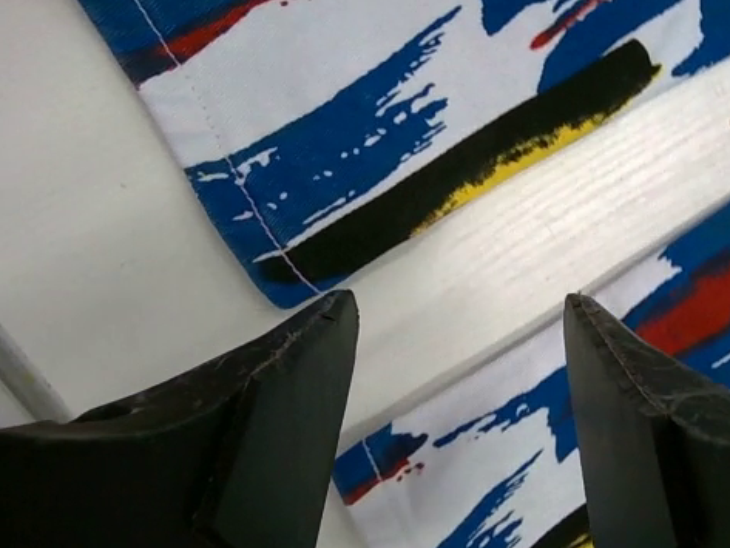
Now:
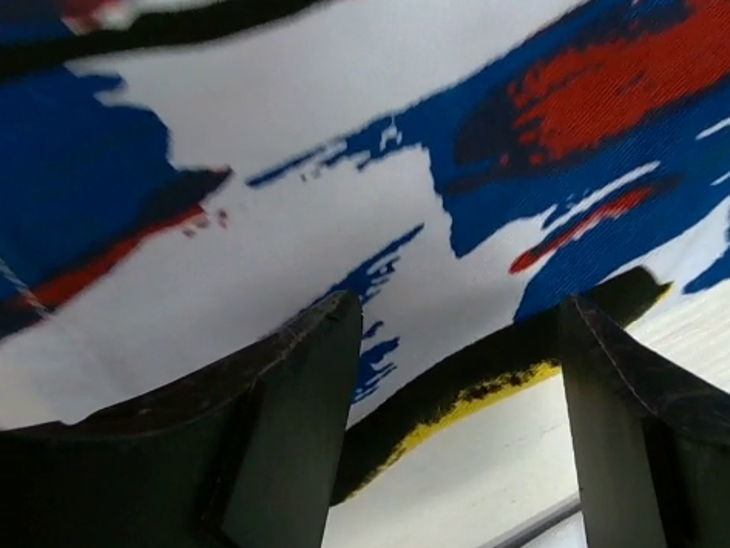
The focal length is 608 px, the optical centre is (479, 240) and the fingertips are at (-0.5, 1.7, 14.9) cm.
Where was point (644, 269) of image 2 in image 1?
[637, 42]
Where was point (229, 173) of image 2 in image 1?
out of view
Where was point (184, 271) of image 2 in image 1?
[281, 33]
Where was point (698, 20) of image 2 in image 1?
out of view
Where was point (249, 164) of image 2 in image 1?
out of view
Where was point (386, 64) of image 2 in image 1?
out of view
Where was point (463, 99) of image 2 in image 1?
out of view
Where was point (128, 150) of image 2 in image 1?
out of view
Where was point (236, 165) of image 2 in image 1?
out of view
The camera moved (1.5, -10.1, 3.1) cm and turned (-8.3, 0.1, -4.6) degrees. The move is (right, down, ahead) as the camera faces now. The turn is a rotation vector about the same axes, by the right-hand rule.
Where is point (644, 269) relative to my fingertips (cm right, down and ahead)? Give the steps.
Same point in image 1: (637, 42)
Lens distortion: small
Corrected for the turn = (637, 42) rotated by (8.3, -0.1, 4.6) degrees = (665, -46)
Shift in y = -46 - 269 = -315 px
Pixels from centre = -46 - 240 = -286 px
Depth = (focal length × move down - pixels from centre × move ahead) / shift = (608 × (-10.1) - (-286) × 3.1) / (-315) = (-6140.8 - (-886.6)) / (-315) = -5254.2 / (-315) = 16.7 cm
Right of the camera = (x - centre x) × depth / focal length = (644 - 479) × 16.7 / 608 = 4.5 cm
Down from the camera = (y - centre y) × depth / focal length = (269 - 240) × 16.7 / 608 = 0.8 cm
From the fingertips = (right, down, depth) - fingertips = (4.5, 0.8, 16.7) - (-0.5, 1.7, 14.9) = (5.0, -0.9, 1.8) cm
Between the fingers? no
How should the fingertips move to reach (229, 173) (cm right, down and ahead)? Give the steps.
Same point in image 1: out of view, so can't triangulate
Depth ≈ 13.8 cm
Right of the camera = (x - centre x) × depth / focal length = (229 - 479) × 13.8 / 608 = -5.7 cm
Down from the camera = (y - centre y) × depth / focal length = (173 - 240) × 13.8 / 608 = -1.5 cm
From the fingertips = (right, down, depth) - fingertips = (-5.7, -1.5, 13.8) - (-0.5, 1.7, 14.9) = (-5.2, -3.2, -1.1) cm
Between the fingers? no
